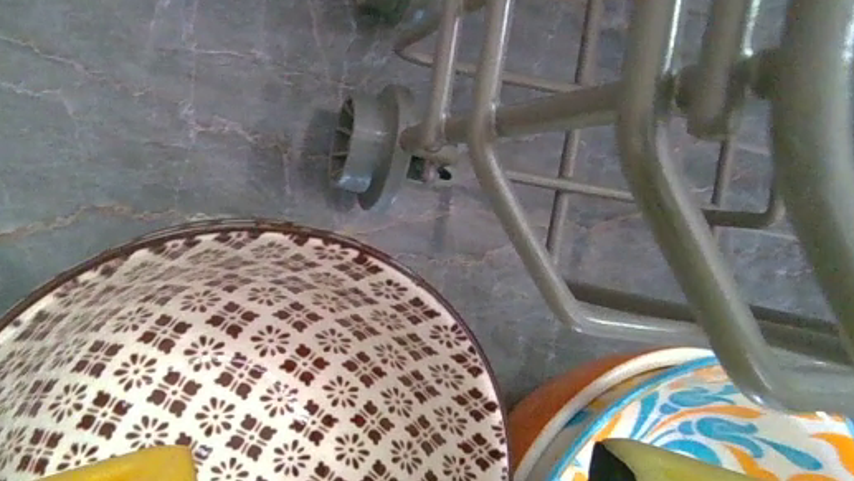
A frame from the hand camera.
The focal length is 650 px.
The answer for where the small rack wheel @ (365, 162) is vertically in the image relative to the bowl @ (326, 389) is up.
In the image, the sideways direction toward the bowl @ (326, 389) for the gripper is left.
